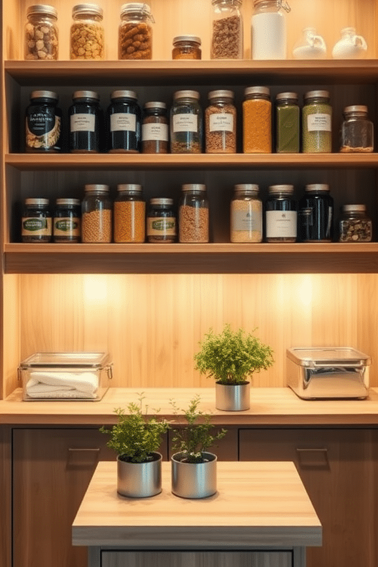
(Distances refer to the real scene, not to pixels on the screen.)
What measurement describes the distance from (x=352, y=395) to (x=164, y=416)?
730mm

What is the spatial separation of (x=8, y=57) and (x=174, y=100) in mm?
674

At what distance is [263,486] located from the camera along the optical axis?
80.8 inches

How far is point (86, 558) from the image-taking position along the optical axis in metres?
2.85

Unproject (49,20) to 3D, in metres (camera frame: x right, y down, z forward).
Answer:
(-0.54, -1.03, 2.91)

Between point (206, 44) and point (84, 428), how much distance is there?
162cm

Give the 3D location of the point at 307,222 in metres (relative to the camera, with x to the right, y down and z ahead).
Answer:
(0.46, -0.24, 2.97)

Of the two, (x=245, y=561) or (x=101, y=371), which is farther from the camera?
(x=101, y=371)

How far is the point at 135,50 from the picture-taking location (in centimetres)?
289

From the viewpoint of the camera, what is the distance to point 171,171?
313cm

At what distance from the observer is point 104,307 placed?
320 cm

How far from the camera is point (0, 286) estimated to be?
2.92 metres

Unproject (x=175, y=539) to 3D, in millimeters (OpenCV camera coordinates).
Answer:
(-31, 584, 1763)

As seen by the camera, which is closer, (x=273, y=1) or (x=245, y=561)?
(x=245, y=561)

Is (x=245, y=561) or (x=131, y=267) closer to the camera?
(x=245, y=561)

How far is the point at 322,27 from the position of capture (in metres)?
3.11

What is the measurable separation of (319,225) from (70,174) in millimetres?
1040

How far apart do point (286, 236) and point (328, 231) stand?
180 millimetres

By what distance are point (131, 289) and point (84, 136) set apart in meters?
0.68

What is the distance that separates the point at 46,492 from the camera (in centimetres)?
278
